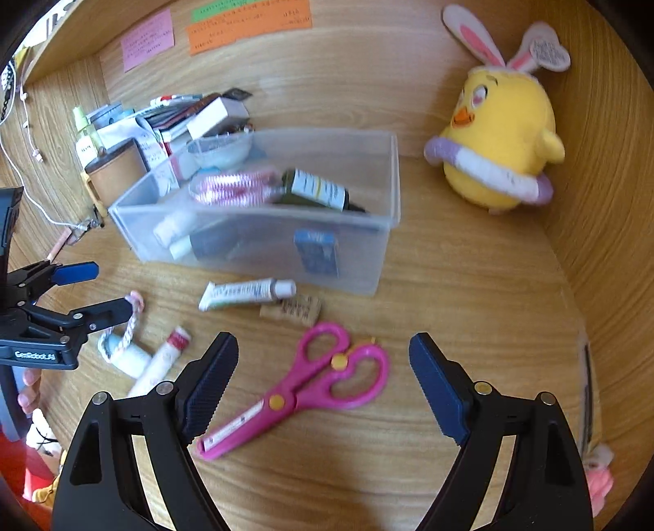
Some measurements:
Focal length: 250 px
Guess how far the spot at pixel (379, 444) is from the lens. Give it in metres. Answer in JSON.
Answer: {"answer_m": 0.116}
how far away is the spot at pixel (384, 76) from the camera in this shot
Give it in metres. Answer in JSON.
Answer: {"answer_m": 0.266}
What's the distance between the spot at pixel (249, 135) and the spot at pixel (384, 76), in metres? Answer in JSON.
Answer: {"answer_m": 0.205}
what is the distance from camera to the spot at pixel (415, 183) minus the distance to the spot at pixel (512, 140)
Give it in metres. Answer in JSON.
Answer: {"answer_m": 0.134}
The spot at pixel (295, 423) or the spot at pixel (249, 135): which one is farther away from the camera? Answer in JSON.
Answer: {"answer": "spot at pixel (249, 135)"}
